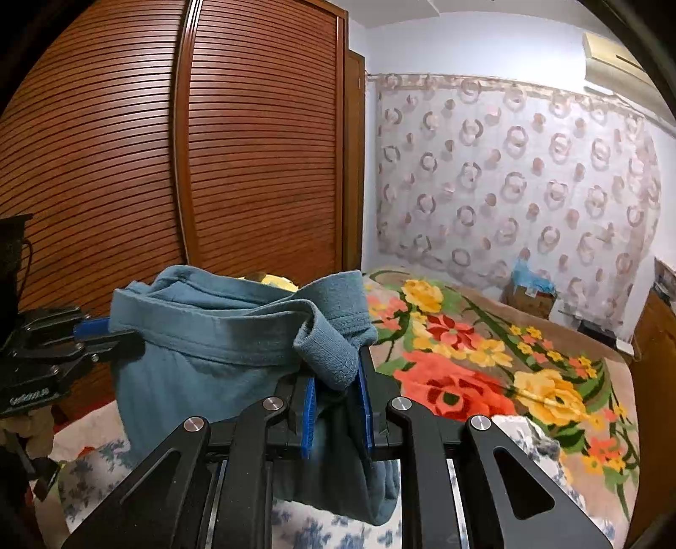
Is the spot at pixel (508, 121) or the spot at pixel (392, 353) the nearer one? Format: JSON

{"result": "spot at pixel (392, 353)"}

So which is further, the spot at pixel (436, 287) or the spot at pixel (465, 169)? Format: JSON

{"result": "spot at pixel (465, 169)"}

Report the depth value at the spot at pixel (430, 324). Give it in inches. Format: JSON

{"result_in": 37.4}

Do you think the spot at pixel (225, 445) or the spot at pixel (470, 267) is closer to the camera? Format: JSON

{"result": "spot at pixel (225, 445)"}

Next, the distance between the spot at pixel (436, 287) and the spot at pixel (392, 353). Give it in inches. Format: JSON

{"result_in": 20.5}

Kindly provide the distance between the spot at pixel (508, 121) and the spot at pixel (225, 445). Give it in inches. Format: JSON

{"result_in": 76.9}

